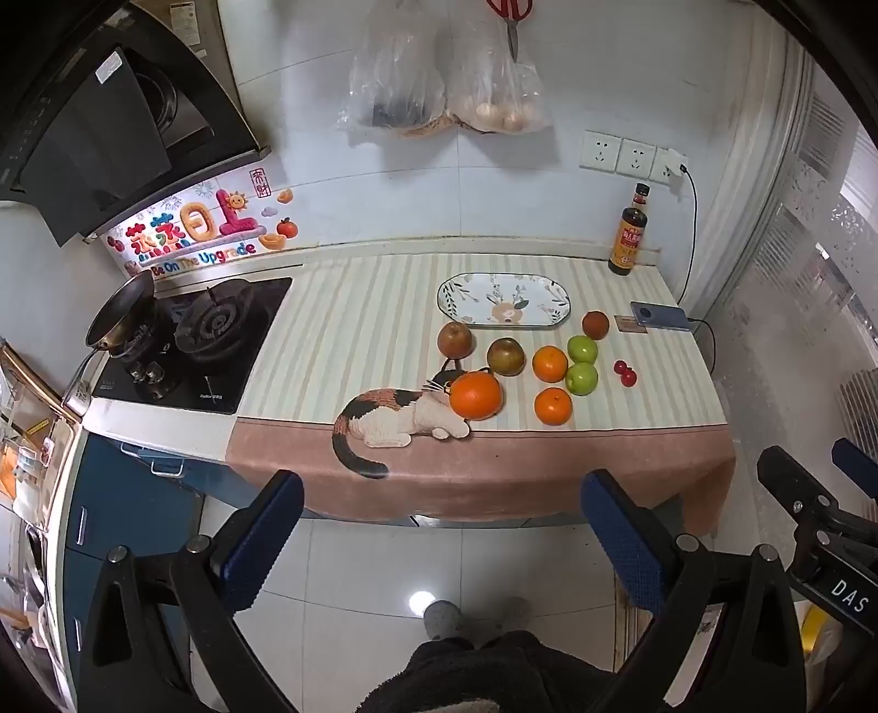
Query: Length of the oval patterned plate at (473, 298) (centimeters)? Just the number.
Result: 27.9
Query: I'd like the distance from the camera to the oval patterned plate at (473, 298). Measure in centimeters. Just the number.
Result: 70.2
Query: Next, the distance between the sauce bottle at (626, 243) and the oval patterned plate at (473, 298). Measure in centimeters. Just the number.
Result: 39.8
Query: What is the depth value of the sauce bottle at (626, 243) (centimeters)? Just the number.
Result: 66.9
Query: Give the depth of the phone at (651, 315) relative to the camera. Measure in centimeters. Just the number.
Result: 65.4
